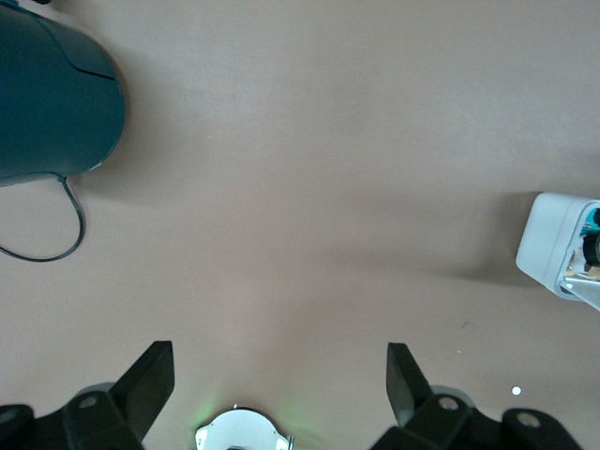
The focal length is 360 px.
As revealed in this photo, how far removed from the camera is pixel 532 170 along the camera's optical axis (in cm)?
60.6

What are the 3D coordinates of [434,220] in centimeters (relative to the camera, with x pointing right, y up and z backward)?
(22.8, 1.4, -62.8)

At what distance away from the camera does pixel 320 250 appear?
2.110 feet

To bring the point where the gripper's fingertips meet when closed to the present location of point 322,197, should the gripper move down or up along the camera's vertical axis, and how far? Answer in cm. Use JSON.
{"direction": "up", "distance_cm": 11.6}

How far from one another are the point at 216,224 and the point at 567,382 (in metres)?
0.74

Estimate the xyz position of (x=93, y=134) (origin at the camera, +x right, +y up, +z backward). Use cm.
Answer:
(-29.9, 13.5, -51.4)

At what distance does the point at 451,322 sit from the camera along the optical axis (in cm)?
67.7

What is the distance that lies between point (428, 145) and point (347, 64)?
186 mm

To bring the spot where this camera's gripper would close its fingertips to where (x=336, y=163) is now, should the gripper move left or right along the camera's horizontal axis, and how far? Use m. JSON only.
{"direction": "right", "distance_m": 0.065}

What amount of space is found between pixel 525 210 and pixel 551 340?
268 mm

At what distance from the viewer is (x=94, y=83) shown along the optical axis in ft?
1.62

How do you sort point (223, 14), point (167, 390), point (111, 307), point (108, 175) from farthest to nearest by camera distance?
point (111, 307)
point (108, 175)
point (223, 14)
point (167, 390)

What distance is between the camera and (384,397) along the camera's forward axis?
2.362 ft

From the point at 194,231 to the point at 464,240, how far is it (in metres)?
0.47

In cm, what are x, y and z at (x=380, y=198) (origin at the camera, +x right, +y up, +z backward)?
(13.1, 5.2, -61.9)

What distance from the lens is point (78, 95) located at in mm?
460

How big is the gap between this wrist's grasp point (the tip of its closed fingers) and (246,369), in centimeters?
59.0

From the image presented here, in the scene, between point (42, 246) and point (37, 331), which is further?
point (37, 331)

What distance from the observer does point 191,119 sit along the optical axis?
23.21 inches

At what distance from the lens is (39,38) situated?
1.363 ft

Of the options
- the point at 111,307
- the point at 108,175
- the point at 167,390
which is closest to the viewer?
the point at 167,390

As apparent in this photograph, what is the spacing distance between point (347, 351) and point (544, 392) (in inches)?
15.94

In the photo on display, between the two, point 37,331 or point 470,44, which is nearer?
point 470,44

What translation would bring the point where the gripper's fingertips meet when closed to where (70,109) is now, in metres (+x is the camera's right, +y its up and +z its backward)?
(-0.279, 0.212, -0.284)

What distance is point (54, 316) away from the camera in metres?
0.68

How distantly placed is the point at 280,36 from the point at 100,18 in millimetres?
277

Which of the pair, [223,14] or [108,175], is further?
[108,175]
